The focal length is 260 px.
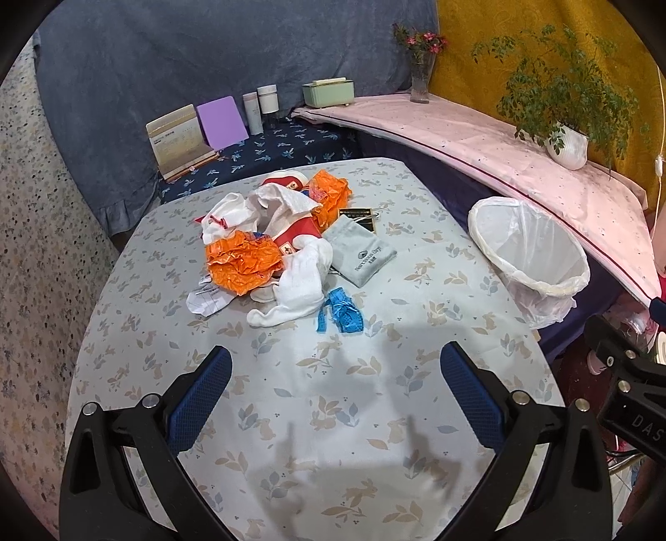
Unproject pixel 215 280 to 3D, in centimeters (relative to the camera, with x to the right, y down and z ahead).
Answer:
(-13.5, 1.1, 27.2)

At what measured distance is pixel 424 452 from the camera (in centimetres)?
17.5

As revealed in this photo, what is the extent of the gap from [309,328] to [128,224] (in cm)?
93.5

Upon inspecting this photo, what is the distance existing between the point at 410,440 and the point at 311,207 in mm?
293

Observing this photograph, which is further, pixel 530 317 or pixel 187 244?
pixel 187 244

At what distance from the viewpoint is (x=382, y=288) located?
307 millimetres

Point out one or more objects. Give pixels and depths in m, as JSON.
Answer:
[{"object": "blue crumpled scrap", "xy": [341, 312], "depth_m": 0.273}, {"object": "black card", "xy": [362, 219], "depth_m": 0.367}, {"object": "grey pouch", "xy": [360, 254], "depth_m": 0.331}, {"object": "table", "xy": [333, 416], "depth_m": 0.209}]

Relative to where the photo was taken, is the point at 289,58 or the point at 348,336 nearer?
the point at 348,336

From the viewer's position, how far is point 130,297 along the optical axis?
33.2cm

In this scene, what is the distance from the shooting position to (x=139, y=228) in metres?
0.495

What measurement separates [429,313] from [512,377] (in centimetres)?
12.5

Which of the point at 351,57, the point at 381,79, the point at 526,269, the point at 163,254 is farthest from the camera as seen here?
the point at 381,79

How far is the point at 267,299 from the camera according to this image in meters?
0.302

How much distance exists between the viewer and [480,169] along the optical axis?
47.1cm

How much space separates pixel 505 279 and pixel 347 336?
0.229 m

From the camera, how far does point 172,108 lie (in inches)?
27.35

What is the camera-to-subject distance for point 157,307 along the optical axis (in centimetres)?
31.4

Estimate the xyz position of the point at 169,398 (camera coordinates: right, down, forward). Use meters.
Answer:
(-0.056, 0.044, 0.066)
